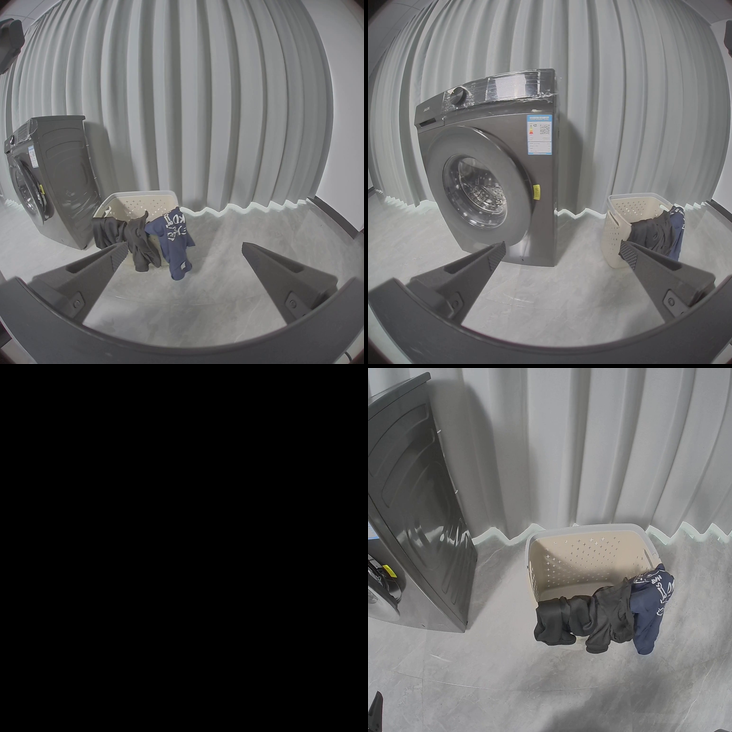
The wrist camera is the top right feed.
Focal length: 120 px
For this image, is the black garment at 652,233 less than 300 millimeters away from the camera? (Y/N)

N

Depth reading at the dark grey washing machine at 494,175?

344 millimeters or so.

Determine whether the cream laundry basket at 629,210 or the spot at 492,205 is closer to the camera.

The spot at 492,205, I think.

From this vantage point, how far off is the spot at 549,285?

About 495 millimeters from the camera.

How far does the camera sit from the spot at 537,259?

Approximately 548 millimeters.

